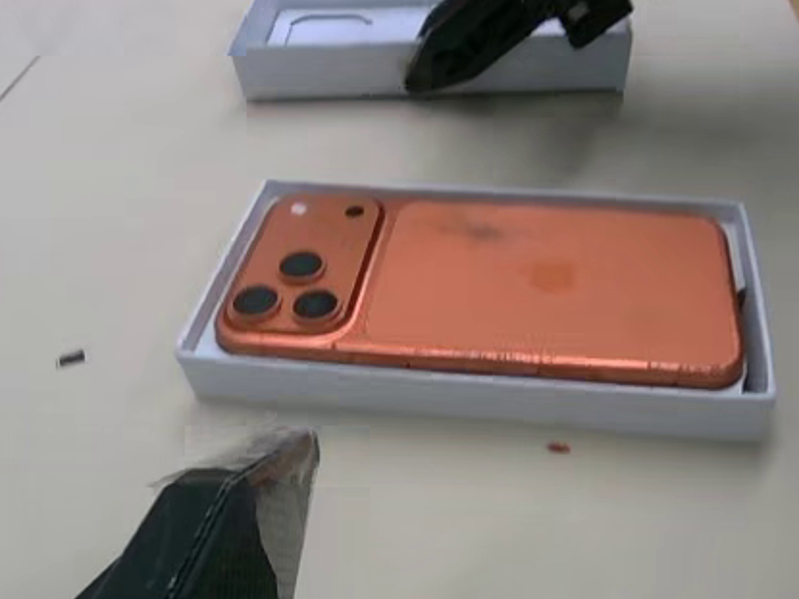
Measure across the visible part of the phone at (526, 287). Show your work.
Actual size ~ 15.5 cm
Edges: (239, 268), (737, 301)
Apparent size = sqrt((737 - 239)**2 + (301 - 268)**2) = 499 px
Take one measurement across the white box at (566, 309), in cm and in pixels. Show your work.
Actual size ~ 17.3 cm
Edges: (209, 283), (768, 324)
Apparent size = sqrt((768 - 209)**2 + (324 - 283)**2) = 561 px
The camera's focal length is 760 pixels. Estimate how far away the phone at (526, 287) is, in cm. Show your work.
Distance from the camera = focal length * actual size / apparent size = 760 * 15.5 / 499 = 23.6 cm
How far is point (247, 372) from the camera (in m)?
0.222
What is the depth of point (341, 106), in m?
0.327
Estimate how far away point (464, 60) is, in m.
0.312
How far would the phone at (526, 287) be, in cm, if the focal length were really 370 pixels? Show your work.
Distance from the camera = focal length * actual size / apparent size = 370 * 15.5 / 499 = 11.5 cm
